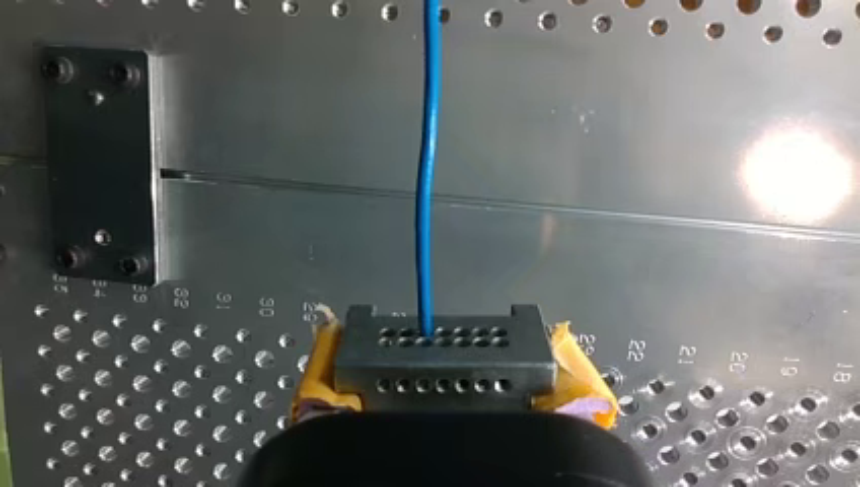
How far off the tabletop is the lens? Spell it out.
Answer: Ten inches
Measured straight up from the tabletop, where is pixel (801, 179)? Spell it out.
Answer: Zero inches
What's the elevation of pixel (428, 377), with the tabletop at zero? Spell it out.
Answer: Six inches
